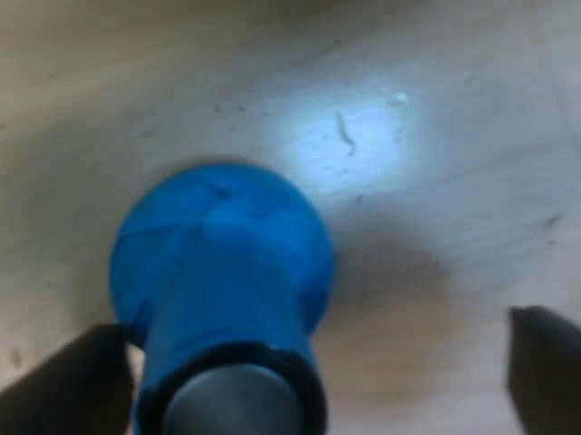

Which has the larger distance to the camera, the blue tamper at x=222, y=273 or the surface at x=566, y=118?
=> surface at x=566, y=118
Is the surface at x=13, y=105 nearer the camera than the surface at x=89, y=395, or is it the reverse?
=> surface at x=89, y=395
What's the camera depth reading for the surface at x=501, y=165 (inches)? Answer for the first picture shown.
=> 5.4
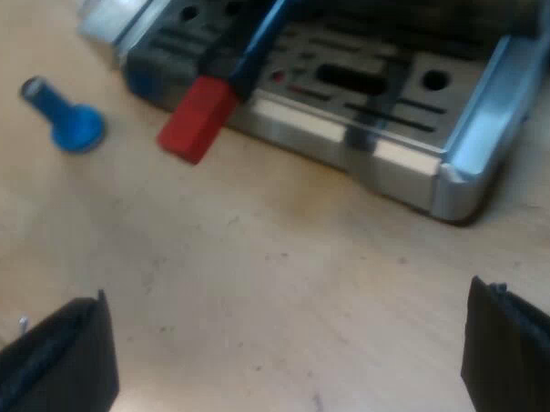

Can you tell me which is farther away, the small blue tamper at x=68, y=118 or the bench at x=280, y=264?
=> small blue tamper
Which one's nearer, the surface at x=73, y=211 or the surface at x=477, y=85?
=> surface at x=477, y=85
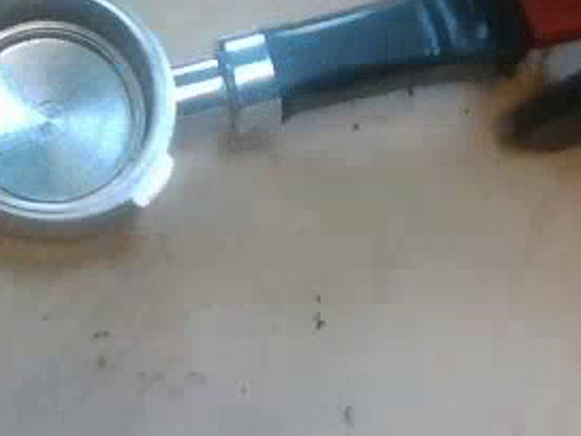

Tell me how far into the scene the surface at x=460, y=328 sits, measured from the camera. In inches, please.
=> 13.4
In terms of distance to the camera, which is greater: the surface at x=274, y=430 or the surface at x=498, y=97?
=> surface at x=498, y=97
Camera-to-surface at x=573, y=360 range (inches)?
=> 13.5
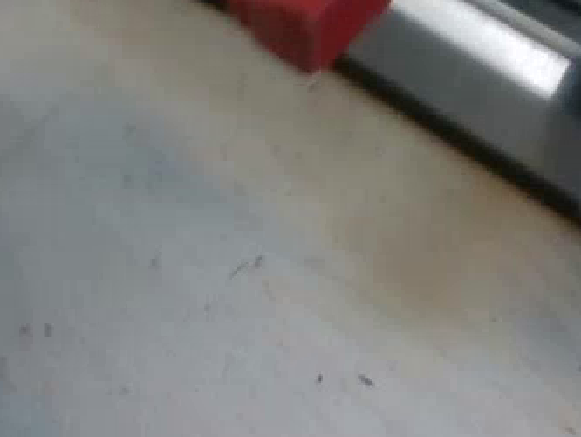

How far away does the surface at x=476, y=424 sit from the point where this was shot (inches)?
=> 11.7
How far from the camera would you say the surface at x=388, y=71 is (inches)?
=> 13.2
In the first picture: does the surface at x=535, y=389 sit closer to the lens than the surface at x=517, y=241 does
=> Yes.
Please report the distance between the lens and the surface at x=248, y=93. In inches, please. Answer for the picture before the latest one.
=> 13.4
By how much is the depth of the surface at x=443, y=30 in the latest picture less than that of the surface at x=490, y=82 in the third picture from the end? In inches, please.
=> 2.1
